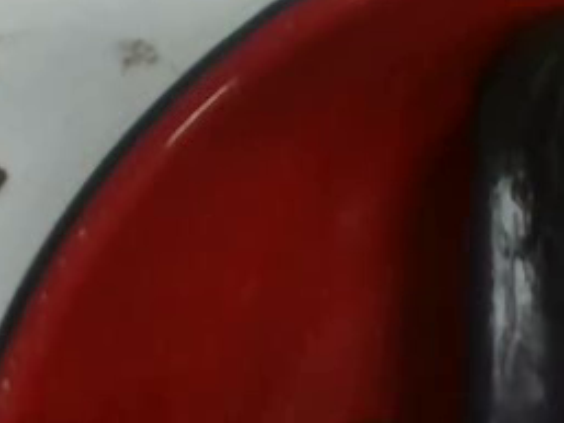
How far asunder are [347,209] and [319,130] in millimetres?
16

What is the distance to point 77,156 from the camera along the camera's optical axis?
0.843ft

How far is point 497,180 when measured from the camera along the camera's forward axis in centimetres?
20.6

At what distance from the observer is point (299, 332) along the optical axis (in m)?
0.232

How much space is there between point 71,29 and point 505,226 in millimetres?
107

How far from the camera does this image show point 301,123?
22.6cm

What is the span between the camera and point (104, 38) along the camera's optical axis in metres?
0.266

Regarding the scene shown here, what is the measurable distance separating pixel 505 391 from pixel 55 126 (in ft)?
0.362

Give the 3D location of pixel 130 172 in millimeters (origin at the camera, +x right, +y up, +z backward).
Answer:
(-24, 6, -212)

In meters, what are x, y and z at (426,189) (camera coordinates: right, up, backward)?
(0.026, 0.004, -0.237)

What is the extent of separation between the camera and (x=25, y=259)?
250 mm

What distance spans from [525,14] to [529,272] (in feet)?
0.166

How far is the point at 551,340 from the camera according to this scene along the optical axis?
0.641 feet

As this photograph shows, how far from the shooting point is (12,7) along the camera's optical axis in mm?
271

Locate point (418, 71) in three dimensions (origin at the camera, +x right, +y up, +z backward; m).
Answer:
(0.023, 0.024, -0.227)

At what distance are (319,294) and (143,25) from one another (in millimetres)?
70

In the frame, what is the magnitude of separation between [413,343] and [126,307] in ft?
0.167

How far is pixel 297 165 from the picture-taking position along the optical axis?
0.230m
